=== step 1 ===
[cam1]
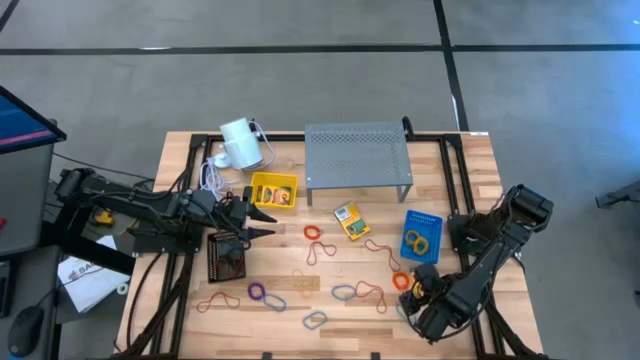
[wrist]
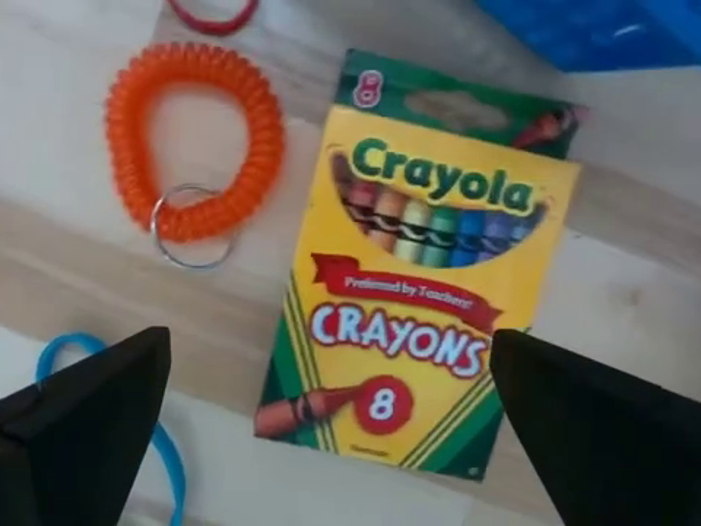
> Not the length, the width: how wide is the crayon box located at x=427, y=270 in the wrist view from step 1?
2.8in
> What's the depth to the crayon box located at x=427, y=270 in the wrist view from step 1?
5.2in
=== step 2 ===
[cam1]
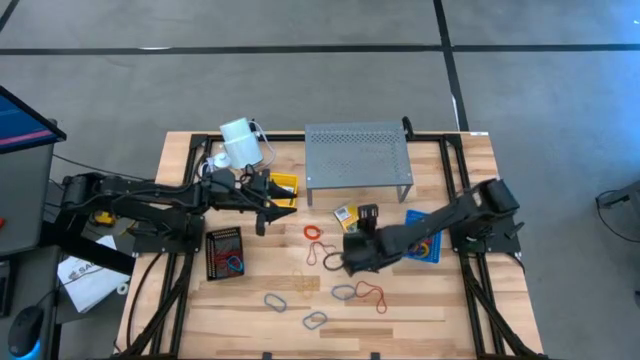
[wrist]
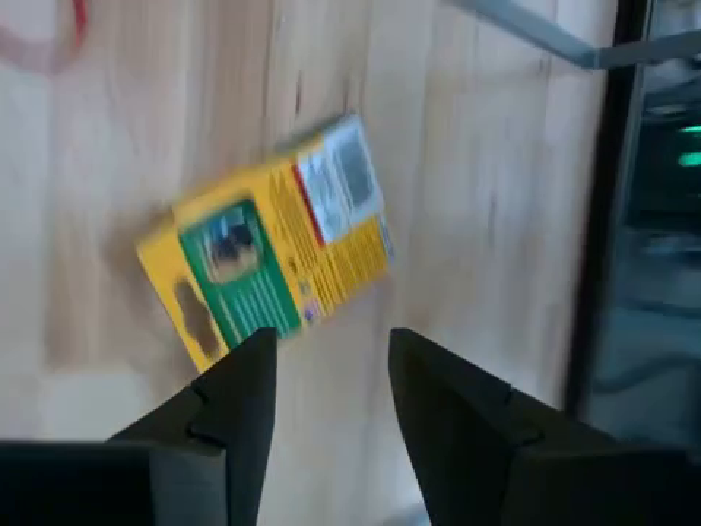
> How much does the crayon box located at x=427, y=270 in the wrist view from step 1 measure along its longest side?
4.4in
